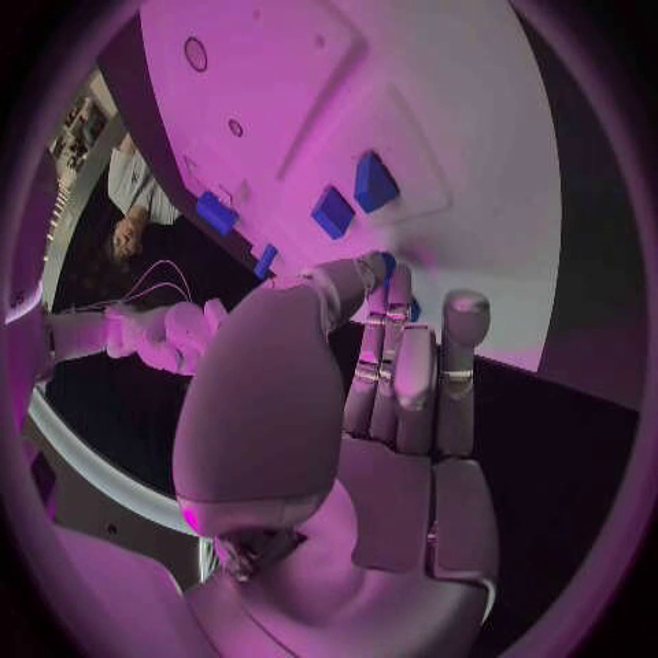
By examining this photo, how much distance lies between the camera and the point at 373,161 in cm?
7.1

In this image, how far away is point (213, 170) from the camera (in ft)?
0.442

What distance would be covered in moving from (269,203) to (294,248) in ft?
0.200

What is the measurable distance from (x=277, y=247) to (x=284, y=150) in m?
0.153

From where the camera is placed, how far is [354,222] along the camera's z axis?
122 millimetres

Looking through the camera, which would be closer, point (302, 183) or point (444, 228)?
point (444, 228)

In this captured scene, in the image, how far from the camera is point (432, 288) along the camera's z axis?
0.448 ft

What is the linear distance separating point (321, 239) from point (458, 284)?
0.121 meters

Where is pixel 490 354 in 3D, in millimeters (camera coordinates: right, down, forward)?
(161, 20, 146)

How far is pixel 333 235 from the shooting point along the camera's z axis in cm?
11.2

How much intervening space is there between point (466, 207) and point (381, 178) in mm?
44

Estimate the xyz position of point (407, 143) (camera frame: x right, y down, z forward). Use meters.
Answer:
(0.033, -0.065, 0.061)

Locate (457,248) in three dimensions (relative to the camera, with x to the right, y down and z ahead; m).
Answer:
(0.075, -0.039, 0.092)

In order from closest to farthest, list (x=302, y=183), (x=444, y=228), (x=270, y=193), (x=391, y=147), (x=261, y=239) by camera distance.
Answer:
1. (x=391, y=147)
2. (x=444, y=228)
3. (x=302, y=183)
4. (x=270, y=193)
5. (x=261, y=239)

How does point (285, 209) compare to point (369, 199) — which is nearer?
point (369, 199)

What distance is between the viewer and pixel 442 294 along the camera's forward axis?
13.5 centimetres

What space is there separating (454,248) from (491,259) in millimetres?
24

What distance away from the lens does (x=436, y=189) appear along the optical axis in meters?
0.069

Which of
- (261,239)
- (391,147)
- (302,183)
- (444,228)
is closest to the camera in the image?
(391,147)

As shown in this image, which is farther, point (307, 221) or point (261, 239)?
point (261, 239)

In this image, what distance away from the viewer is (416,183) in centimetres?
7.3

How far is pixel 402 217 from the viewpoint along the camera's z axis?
0.095 meters

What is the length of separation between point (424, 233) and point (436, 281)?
0.135ft
